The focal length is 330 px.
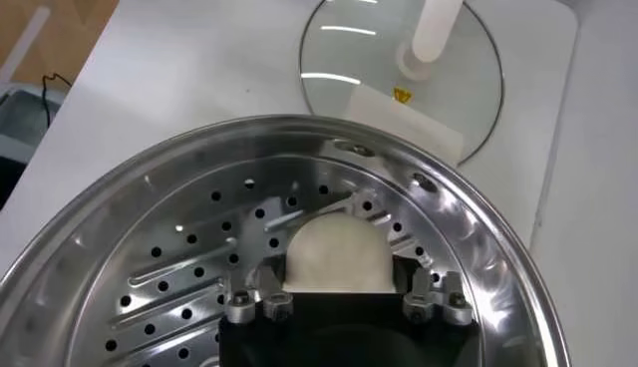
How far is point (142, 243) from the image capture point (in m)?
0.218

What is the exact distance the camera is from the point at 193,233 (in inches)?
8.92

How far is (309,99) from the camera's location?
0.411 metres

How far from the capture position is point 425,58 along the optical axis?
36.7 centimetres

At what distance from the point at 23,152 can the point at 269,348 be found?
3.193 feet

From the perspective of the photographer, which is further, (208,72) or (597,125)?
(597,125)

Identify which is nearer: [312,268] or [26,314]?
[26,314]

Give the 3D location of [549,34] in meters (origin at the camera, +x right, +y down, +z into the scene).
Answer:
(0.333, -0.221, 0.474)

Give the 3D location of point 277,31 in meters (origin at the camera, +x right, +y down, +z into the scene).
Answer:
(-0.059, -0.199, 0.422)

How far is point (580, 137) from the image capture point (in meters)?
0.453

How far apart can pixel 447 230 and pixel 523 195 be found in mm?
268

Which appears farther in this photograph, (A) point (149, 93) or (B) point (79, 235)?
(A) point (149, 93)

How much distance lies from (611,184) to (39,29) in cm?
159.8

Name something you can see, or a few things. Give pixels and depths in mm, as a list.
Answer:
- baozi [336, 254]: 226 mm

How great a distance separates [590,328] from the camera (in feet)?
1.342

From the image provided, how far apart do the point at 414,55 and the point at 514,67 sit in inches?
7.46

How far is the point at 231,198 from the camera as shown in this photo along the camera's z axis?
0.763ft

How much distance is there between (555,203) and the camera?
16.97 inches
